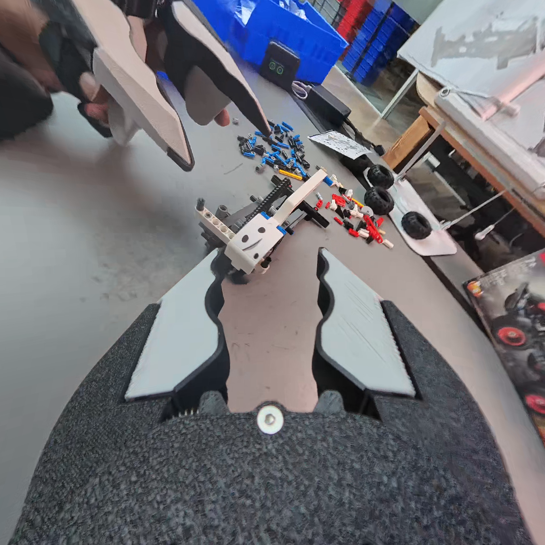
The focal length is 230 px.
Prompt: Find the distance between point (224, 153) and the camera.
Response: About 31.7 cm

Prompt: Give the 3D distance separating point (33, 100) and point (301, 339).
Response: About 33.6 cm

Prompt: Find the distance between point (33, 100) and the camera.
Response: About 21.2 cm

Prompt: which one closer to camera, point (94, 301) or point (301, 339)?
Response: Point (94, 301)

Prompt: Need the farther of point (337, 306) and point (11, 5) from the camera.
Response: Point (11, 5)

